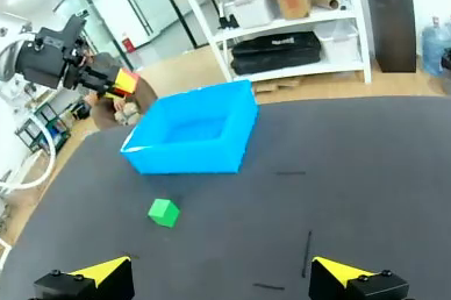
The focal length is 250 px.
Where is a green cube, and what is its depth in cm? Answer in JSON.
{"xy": [164, 213], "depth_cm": 35.0}
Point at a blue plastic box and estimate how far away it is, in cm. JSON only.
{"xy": [194, 131], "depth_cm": 50.6}
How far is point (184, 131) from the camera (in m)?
0.520
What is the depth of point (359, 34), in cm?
129.8
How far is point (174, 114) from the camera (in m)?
0.531
